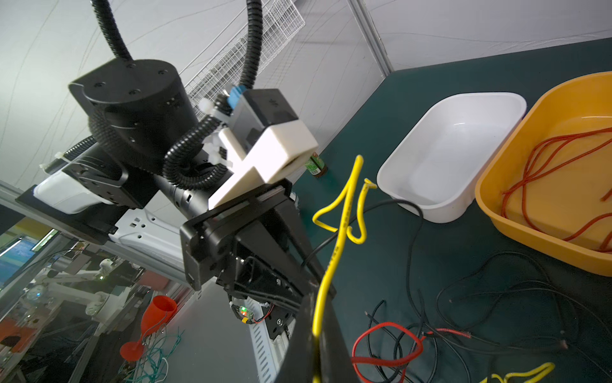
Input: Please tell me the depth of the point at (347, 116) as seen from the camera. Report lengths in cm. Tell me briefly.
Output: Around 84.5 cm.
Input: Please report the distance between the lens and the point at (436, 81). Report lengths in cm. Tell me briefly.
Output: Roughly 62.2 cm from the viewpoint.
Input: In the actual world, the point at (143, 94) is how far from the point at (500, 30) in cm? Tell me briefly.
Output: My estimate is 71.3 cm.
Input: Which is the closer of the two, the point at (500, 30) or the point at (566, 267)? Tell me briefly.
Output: The point at (566, 267) is closer to the camera.
